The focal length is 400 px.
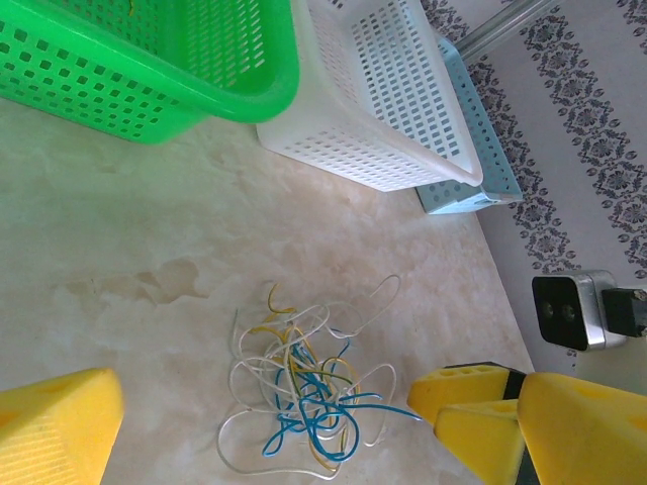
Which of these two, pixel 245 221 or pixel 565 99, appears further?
pixel 565 99

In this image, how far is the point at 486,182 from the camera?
0.665 metres

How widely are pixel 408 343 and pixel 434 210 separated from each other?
0.208 m

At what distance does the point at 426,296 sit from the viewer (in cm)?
45.9

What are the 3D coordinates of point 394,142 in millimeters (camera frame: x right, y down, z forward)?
(57, -76, 292)

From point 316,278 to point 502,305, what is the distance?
424mm

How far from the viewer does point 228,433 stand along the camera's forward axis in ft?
0.755

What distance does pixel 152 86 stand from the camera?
168 millimetres

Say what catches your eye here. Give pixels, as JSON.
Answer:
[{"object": "cables", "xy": [302, 389]}]

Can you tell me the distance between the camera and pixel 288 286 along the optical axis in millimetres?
309

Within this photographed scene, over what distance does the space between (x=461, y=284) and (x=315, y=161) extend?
29.6cm

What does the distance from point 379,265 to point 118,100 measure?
0.937 feet

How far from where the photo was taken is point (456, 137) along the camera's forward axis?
440 millimetres

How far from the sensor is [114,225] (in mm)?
227

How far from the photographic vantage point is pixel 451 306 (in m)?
0.497

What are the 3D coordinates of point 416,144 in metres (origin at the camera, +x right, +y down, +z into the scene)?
(0.079, -0.080, 0.316)

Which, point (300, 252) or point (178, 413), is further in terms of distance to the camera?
point (300, 252)

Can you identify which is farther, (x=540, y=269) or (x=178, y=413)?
(x=540, y=269)
